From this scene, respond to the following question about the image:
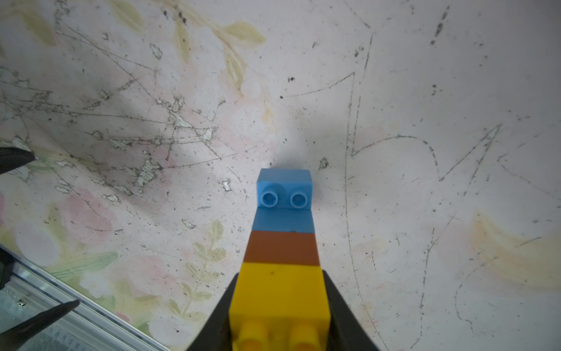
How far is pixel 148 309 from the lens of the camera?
26.0 cm

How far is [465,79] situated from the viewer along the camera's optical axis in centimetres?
13.1

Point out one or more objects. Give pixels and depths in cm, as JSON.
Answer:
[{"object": "light blue bricks", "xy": [284, 195], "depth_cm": 11.1}, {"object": "yellow brick", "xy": [280, 291], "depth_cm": 7.1}]

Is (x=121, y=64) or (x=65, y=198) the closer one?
(x=121, y=64)

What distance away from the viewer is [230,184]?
0.18 meters

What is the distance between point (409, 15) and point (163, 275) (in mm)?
320

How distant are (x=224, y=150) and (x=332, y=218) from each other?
111mm

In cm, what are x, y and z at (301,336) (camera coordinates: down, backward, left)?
(4.8, -6.2, -0.7)

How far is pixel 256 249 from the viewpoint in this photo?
0.284 ft

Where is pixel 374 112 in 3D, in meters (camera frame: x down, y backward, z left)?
(-0.041, -0.145, -0.071)

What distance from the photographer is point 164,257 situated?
0.22 meters

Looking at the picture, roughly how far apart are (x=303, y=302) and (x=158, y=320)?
297mm

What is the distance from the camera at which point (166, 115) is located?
0.542ft

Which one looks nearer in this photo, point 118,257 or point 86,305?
point 118,257

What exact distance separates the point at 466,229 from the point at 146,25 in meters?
0.30

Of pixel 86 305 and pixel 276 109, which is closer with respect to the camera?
pixel 276 109

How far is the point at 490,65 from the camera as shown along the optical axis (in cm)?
12.7

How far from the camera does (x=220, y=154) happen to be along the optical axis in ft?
0.56
